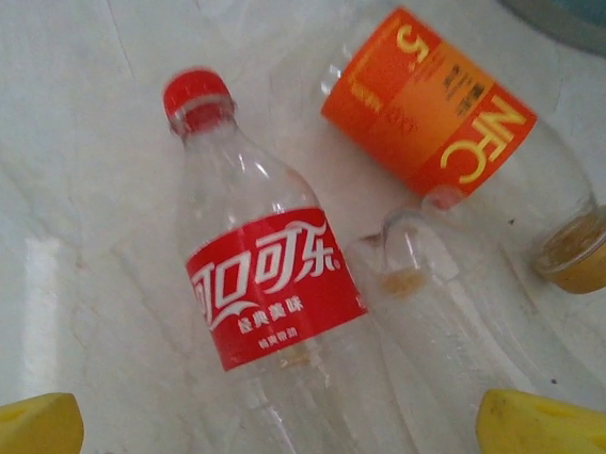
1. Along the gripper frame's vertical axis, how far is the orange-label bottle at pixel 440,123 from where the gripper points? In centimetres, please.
The up/down move of the end effector in its own frame that lines it up with the orange-label bottle at pixel 440,123 is 4.7 centimetres up.
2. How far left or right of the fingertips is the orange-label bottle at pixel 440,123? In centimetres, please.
Roughly 6.6 centimetres right for the orange-label bottle at pixel 440,123.
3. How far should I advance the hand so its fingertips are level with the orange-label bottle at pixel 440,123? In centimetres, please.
10.9 centimetres ahead.
